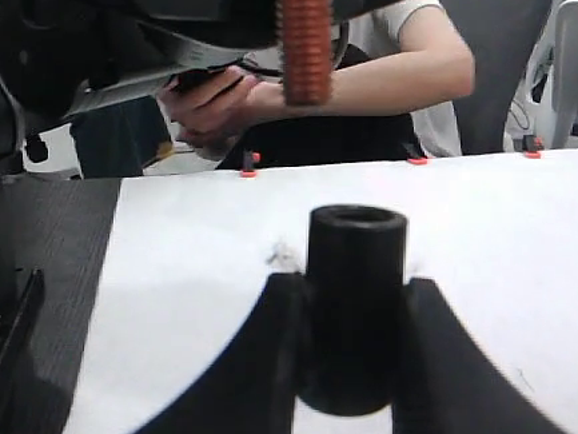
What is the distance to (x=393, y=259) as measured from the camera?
110 mm

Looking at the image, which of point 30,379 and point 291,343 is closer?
point 291,343

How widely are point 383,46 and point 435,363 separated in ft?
2.790

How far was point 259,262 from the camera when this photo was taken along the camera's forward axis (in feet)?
1.768

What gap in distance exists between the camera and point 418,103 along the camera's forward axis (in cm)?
80.1

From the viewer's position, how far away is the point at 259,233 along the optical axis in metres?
0.587

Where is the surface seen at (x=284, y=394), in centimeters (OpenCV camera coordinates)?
(0.0, 2.2, 8.4)

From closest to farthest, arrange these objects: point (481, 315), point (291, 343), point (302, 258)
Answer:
1. point (291, 343)
2. point (481, 315)
3. point (302, 258)

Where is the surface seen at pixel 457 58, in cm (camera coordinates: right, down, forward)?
(21.1, -19.9, 79.3)

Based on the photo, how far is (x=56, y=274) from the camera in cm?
53.0

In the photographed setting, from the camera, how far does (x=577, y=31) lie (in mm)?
1146

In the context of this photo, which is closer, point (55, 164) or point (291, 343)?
point (291, 343)

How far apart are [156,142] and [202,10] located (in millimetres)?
2015

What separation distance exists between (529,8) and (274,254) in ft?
2.856

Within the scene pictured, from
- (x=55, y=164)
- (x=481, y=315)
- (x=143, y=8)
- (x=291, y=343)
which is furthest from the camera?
(x=55, y=164)

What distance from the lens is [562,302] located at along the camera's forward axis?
0.471 m

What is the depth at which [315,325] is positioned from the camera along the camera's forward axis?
0.110 m

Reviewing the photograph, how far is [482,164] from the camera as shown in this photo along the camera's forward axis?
2.425 ft

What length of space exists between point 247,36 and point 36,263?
44.8 centimetres

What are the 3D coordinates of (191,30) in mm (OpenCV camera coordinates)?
(-22, -43, 148)

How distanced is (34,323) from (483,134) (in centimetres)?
98.0
